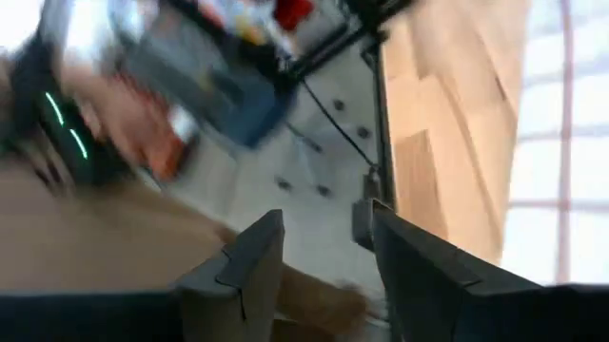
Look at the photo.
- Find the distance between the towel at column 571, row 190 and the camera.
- ~0.249 m.
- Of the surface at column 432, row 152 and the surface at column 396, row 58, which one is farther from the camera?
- The surface at column 396, row 58.
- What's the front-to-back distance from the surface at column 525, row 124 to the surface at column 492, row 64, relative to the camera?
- ~0.064 m.
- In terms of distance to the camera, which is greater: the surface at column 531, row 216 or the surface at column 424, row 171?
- The surface at column 424, row 171.
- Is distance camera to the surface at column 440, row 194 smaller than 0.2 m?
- No.
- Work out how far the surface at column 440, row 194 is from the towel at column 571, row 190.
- ~0.108 m.
